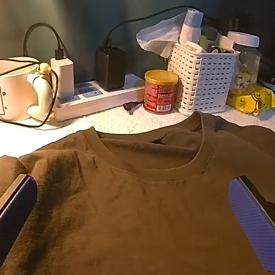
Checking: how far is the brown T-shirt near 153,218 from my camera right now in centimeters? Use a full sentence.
The distance between the lens and the brown T-shirt near 153,218 is 20.4 cm.
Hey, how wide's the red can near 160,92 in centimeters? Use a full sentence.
The width across the red can near 160,92 works out to 5.4 cm.
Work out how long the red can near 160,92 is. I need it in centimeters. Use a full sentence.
In the real world, the longest dimension of the red can near 160,92 is about 7.9 cm.
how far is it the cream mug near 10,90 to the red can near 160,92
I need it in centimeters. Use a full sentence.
The vector from the cream mug near 10,90 to the red can near 160,92 has a length of 23.8 cm.
